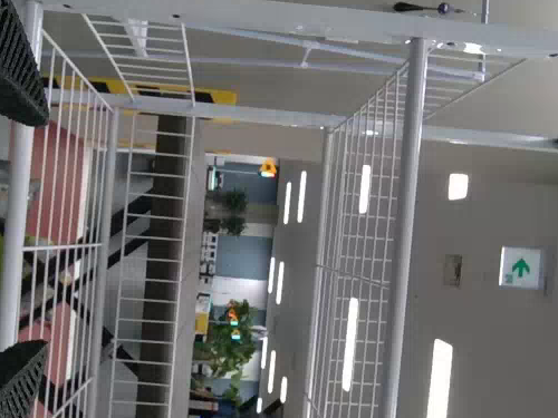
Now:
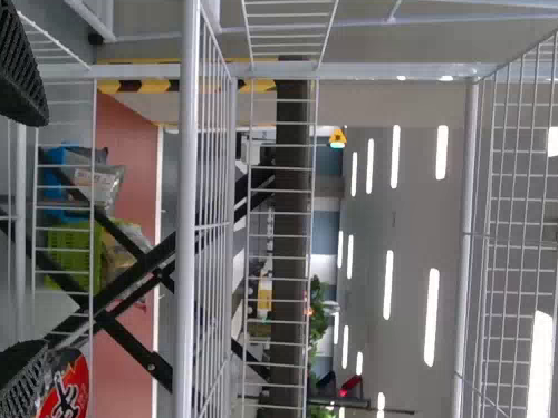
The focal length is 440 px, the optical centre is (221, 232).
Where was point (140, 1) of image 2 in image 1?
[72, 21]
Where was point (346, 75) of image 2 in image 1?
[234, 117]
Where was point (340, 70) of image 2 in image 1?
[229, 112]
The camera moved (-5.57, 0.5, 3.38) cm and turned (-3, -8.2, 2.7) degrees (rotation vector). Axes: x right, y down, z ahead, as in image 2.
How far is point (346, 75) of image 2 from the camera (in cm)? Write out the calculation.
In image 1: (234, 117)
Lens distortion: small
Without the rotation = (234, 117) rotated by (3, 8.2, -2.7) degrees = (292, 88)
Parallax in x = 292 - 346 = -54 px
Pixels from centre = 292 - 221 = 71 px
Depth = (focal length × move right - pixels from centre × move ahead) / parallax = (440 × (-5.57) - 71 × 3.38) / (-54) = (-2450.8 - 239.98) / (-54) = -2690.78 / (-54) = 49.8 cm
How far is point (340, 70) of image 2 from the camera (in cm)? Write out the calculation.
In image 1: (229, 112)
Lens distortion: small
Without the rotation = (229, 112) rotated by (3, 8.2, -2.7) degrees = (287, 83)
Parallax in x = 287 - 340 = -53 px
Pixels from centre = 287 - 221 = 66 px
Depth = (focal length × move right - pixels from centre × move ahead) / parallax = (440 × (-5.57) - 66 × 3.38) / (-53) = (-2450.8 - 223.08) / (-53) = -2673.88 / (-53) = 50.5 cm
